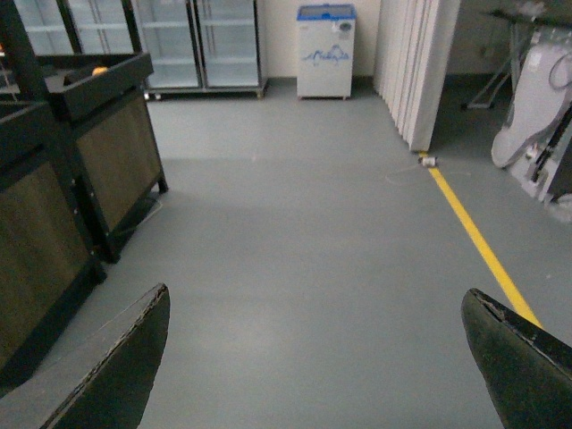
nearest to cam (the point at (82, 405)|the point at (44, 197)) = point at (82, 405)
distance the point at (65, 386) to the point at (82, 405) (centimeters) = 0.5
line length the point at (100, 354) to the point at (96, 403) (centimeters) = 0.9
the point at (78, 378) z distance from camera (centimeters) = 6.5
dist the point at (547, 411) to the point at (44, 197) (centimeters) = 126.6
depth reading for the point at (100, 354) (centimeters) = 7.1
